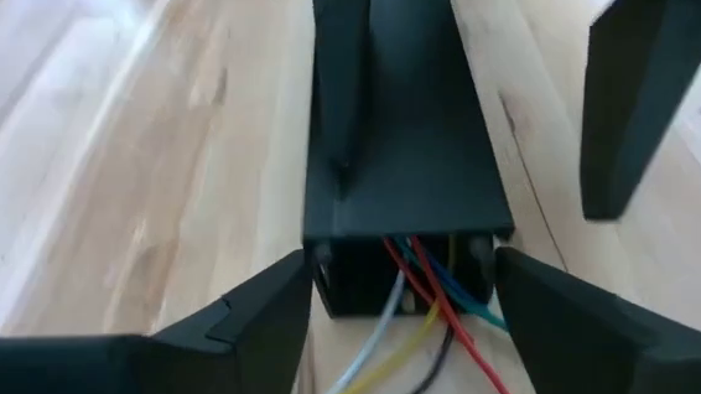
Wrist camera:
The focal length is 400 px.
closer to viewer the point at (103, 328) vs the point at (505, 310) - The point at (505, 310).
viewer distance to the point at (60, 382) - 35 mm.
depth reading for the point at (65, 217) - 149 mm.
